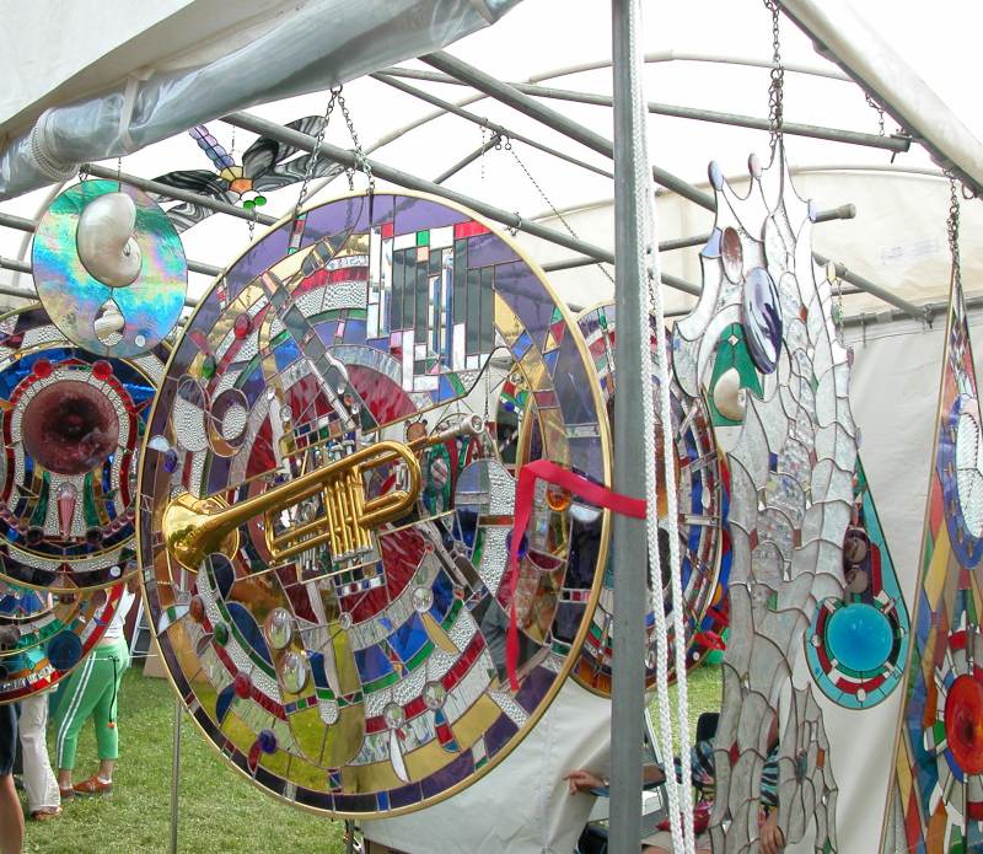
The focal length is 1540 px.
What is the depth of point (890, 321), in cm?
430.5
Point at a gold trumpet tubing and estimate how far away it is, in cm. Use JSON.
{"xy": [225, 520], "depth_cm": 234.1}
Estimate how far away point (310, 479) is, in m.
2.233
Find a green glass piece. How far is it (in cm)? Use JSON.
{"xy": [735, 360], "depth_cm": 232.3}
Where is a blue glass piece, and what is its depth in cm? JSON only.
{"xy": [762, 318], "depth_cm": 232.4}
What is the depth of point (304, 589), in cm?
230.1
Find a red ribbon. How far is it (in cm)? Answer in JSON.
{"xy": [522, 521], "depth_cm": 200.1}
